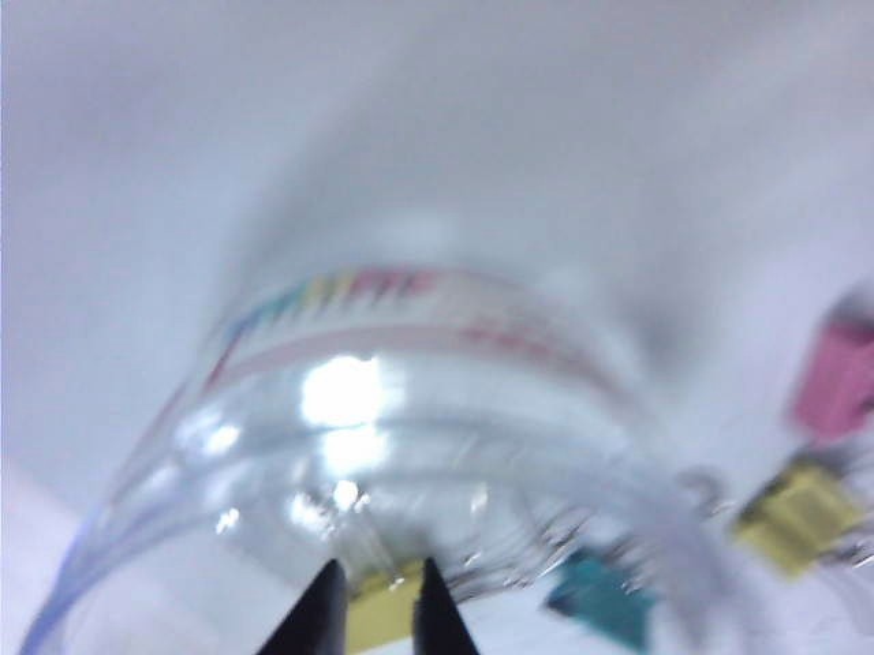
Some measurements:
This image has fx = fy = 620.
Query: Left or right: where is the pink clip at (836, 395) relative to the jaws?
Result: right
Query: Moving forward 3cm along where it's aimed, does the hand stay short of the pink clip at (836, 395)?
Result: yes
